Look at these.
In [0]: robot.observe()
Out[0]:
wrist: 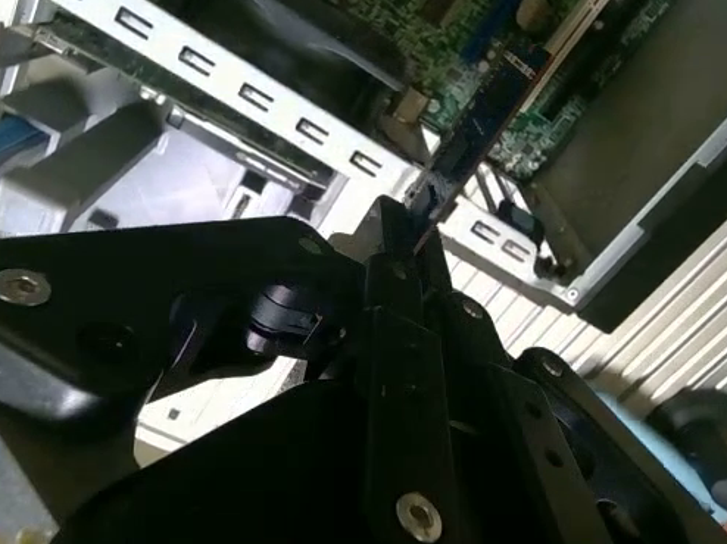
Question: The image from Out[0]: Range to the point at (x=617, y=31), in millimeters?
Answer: 328 mm.

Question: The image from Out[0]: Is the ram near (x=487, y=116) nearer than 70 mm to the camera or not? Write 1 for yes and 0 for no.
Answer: 0

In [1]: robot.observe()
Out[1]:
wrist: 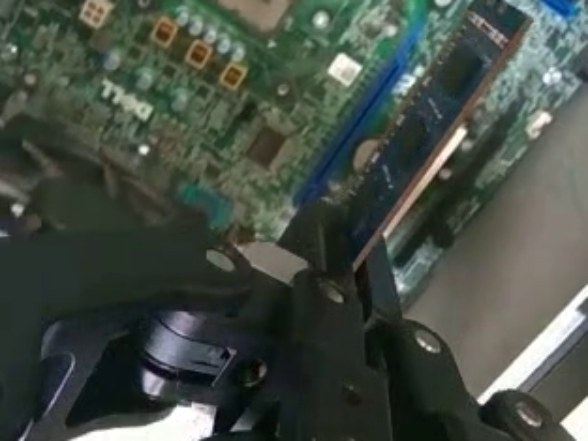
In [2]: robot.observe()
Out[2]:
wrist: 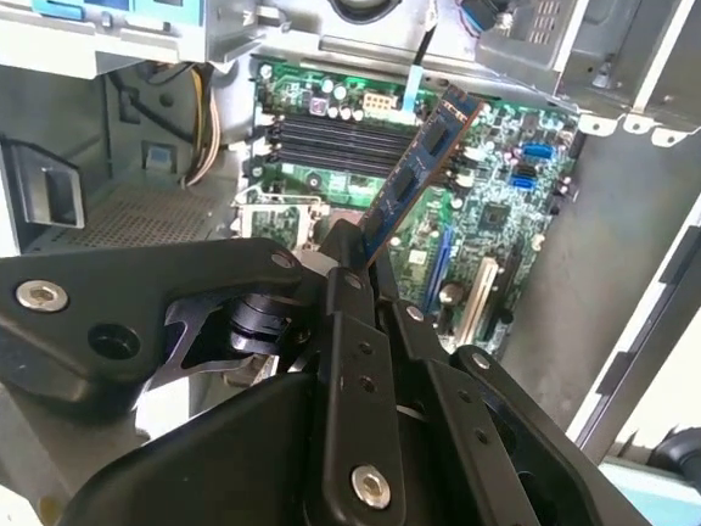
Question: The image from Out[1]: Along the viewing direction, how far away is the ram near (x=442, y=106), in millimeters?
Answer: 135 mm.

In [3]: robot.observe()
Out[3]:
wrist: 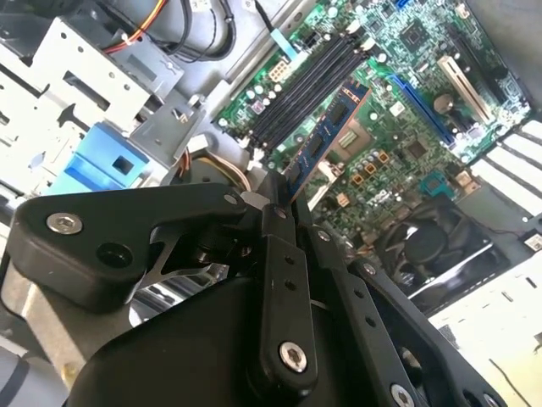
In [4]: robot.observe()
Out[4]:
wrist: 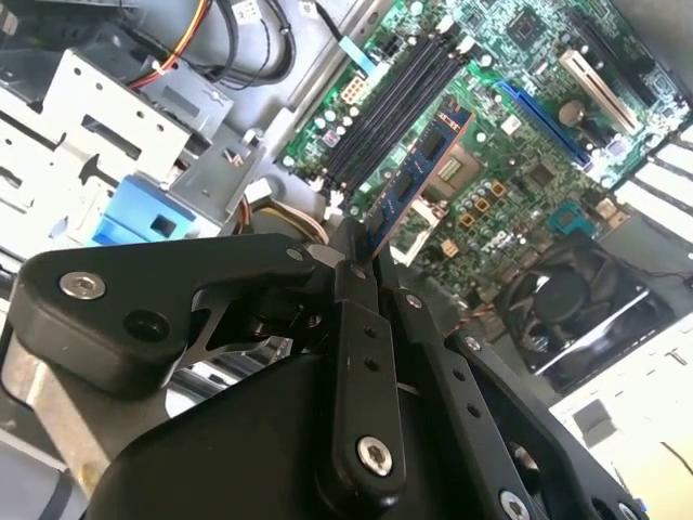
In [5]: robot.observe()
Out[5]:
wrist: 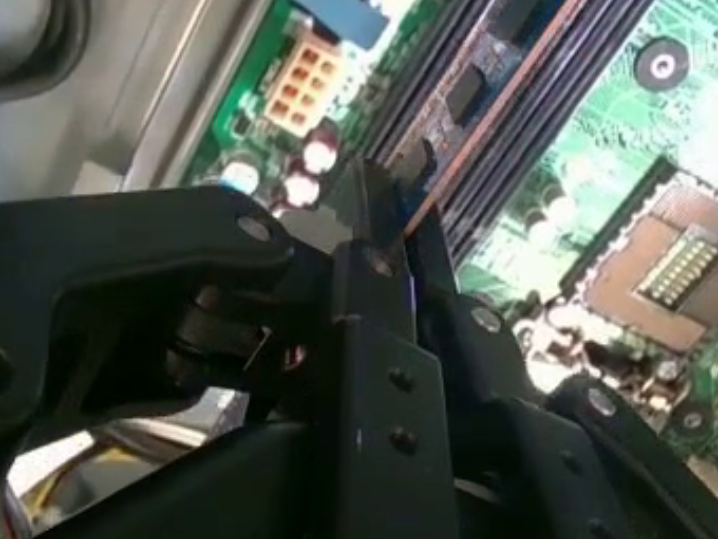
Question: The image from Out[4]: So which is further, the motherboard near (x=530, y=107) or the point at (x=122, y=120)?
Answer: The motherboard near (x=530, y=107).

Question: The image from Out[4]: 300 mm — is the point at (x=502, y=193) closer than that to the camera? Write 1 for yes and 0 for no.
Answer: 0

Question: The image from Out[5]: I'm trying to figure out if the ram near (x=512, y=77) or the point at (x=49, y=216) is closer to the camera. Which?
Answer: The point at (x=49, y=216).

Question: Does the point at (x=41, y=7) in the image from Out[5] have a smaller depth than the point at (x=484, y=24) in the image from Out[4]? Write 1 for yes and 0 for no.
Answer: 1

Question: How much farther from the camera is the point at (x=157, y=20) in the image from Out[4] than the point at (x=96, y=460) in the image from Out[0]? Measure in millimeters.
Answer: 249 mm.

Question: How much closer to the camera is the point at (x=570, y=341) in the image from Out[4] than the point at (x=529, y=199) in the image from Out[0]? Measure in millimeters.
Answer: 73 mm.

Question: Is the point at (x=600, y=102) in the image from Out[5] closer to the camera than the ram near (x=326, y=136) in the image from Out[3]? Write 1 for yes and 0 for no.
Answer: 0

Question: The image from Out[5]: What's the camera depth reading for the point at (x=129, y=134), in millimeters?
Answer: 201 mm.

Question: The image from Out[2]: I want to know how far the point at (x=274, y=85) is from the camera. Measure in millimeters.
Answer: 337 mm.

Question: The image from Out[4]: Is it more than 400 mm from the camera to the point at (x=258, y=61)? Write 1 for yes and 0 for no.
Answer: 0

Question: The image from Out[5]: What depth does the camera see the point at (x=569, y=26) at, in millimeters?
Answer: 171 mm.

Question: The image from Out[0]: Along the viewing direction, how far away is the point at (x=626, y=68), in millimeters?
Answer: 337 mm.

